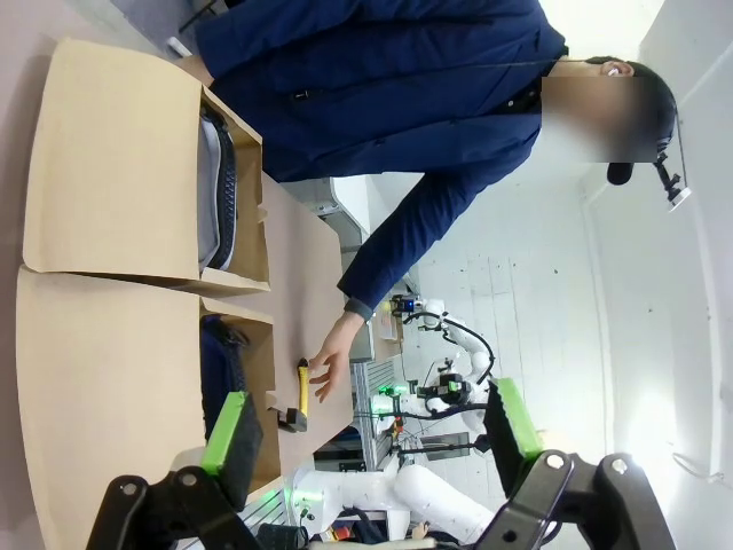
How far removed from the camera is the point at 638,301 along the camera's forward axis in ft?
9.020

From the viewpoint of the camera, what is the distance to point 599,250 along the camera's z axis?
11.034 feet

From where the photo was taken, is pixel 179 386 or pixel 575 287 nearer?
pixel 179 386

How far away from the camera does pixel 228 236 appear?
474mm

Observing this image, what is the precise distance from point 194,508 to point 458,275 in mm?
3750

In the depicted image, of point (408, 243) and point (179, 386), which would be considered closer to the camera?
point (179, 386)

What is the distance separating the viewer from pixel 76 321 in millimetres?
275

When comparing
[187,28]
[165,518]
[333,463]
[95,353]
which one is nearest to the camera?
[165,518]

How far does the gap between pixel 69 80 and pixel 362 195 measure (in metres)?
1.573

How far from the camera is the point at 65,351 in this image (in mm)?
262

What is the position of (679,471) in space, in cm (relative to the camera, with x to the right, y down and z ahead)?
(211.5, 128.4, 201.1)

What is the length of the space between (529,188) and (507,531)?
4018mm

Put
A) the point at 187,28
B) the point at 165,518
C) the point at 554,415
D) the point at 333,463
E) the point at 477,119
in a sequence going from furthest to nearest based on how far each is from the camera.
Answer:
1. the point at 554,415
2. the point at 333,463
3. the point at 187,28
4. the point at 477,119
5. the point at 165,518

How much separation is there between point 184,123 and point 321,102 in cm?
30.7

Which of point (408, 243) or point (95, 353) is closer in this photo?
point (95, 353)

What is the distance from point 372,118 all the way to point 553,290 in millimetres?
3343

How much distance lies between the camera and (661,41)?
1869mm

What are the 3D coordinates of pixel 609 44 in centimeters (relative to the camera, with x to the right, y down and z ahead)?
(164.0, -159.5, 212.9)

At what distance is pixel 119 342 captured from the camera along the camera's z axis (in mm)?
310

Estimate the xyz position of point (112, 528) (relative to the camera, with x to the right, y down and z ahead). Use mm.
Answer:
(-58, 57, 71)

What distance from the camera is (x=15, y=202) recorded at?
0.855ft

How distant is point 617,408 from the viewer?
302.5 cm

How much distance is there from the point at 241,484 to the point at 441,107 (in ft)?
2.190
